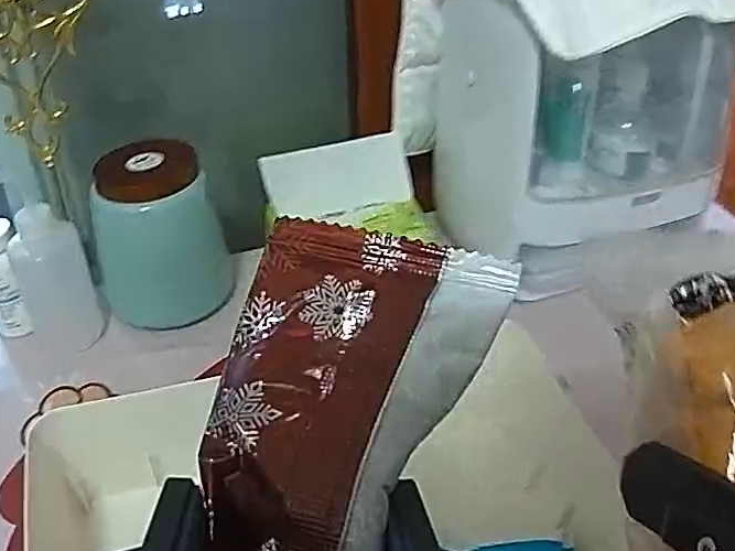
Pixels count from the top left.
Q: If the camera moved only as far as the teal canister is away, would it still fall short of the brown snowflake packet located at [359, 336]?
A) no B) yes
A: A)
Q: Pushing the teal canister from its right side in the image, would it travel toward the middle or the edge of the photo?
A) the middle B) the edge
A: B)
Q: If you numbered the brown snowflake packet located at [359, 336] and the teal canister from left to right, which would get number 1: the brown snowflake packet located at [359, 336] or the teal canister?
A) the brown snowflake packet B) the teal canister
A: B)
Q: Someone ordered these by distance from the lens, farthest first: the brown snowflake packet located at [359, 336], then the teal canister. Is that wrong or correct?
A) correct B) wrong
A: B)
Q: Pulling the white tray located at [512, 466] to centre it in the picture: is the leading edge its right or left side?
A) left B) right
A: A)
